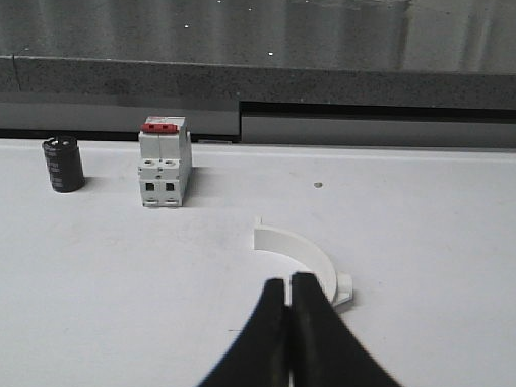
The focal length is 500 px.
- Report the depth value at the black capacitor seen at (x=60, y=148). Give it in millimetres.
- 452 millimetres
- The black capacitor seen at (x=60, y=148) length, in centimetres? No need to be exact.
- 5 centimetres
